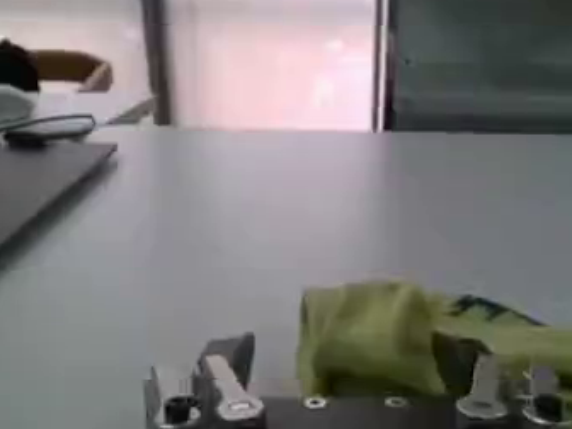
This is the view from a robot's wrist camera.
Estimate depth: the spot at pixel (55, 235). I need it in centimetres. 37.9 centimetres.
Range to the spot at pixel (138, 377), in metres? 0.241 metres.
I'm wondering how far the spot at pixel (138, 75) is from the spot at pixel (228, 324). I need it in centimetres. 171.2 centimetres.
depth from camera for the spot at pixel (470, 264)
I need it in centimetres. 32.7 centimetres.
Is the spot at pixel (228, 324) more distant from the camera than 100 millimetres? Yes.
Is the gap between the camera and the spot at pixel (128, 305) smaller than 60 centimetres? Yes.
